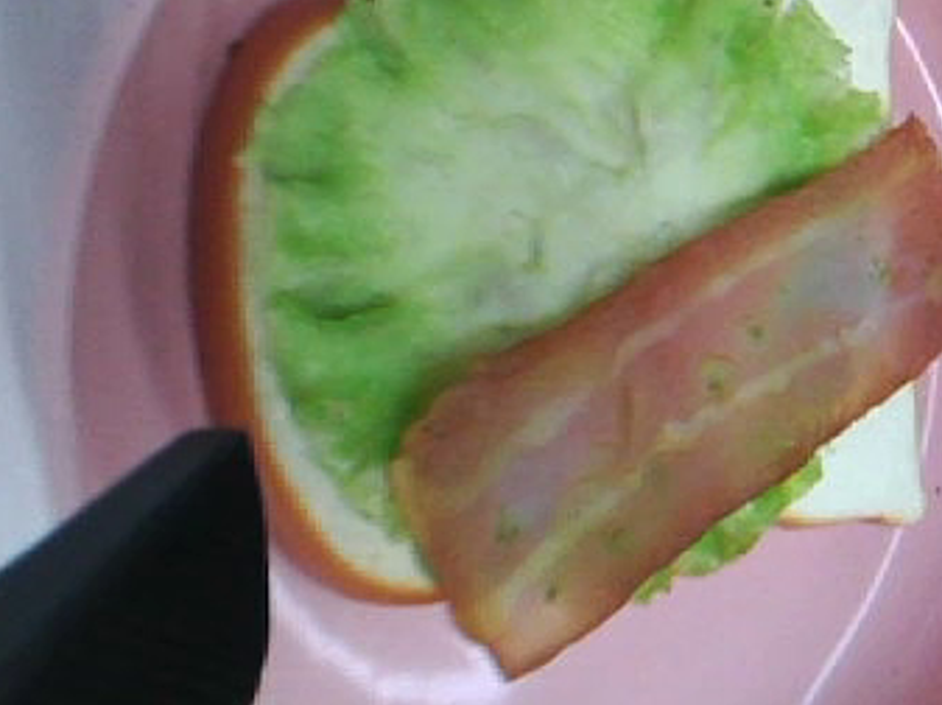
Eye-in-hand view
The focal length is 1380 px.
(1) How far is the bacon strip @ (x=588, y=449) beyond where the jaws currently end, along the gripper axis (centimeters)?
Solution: 8.6 centimeters more.
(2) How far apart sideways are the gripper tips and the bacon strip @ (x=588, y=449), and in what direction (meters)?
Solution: Best guess: 0.012 meters left.
